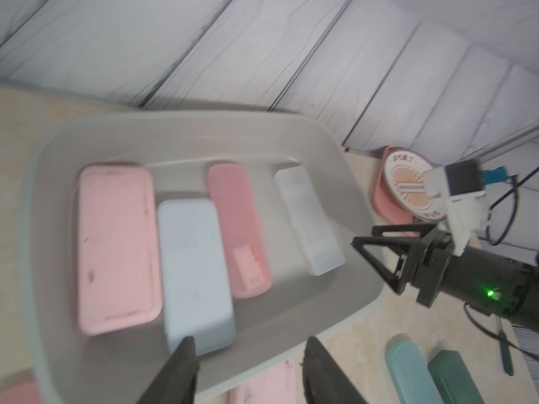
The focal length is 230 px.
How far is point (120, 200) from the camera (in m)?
0.31
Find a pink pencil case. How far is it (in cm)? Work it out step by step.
Pixel: (120, 285)
Endpoints: (119, 165), (120, 328)
Size in the image = √((120 − 119)² + (328 − 165)²) = 163 px
True size ≈ 20.6 cm
Depth = focal length × true size ÷ size in the image = 230 × 20.6 ÷ 163 = 29.1 cm
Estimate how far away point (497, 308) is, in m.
0.21
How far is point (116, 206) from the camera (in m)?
0.31
